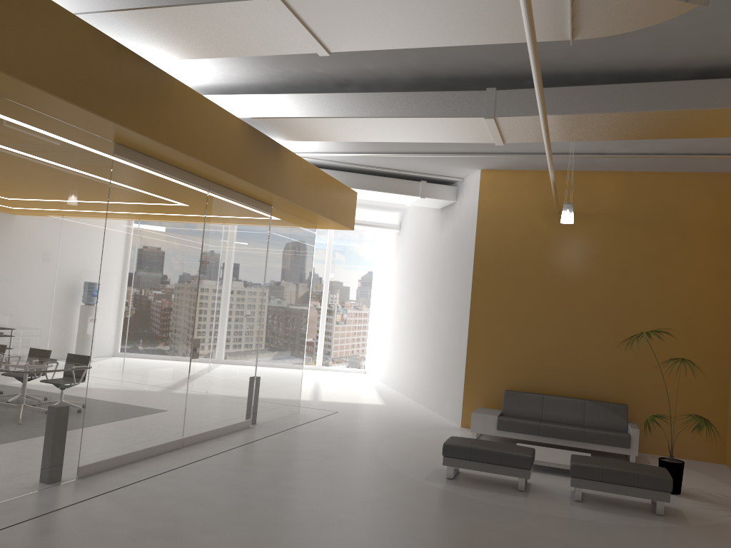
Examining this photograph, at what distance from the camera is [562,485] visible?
7468mm

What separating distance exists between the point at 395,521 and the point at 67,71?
4662 mm

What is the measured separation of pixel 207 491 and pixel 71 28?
4.22m

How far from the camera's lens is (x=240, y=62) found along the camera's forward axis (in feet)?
23.3

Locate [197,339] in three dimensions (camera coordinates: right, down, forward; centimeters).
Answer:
(-208, 81, 784)

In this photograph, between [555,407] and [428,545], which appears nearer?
[428,545]

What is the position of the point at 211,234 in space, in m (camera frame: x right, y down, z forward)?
(-1.94, -0.50, 8.00)

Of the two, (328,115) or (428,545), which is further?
(328,115)

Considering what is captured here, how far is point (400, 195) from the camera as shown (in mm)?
12170

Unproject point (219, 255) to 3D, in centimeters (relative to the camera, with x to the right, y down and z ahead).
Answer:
(-189, -25, 821)

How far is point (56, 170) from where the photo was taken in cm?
558

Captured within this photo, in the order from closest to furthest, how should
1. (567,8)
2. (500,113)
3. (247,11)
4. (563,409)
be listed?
(567,8), (247,11), (500,113), (563,409)

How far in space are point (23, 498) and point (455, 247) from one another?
8470mm

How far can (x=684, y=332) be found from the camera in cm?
992

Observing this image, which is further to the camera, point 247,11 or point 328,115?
point 328,115

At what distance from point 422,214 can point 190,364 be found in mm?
7939

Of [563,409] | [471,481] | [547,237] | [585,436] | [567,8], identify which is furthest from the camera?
[547,237]

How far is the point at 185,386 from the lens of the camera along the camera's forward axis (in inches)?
303

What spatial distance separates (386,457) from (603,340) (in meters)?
4.40

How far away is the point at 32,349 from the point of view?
546 centimetres

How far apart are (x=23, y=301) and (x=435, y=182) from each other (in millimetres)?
8610

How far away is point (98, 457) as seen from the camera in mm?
6332

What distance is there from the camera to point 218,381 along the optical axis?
27.5ft
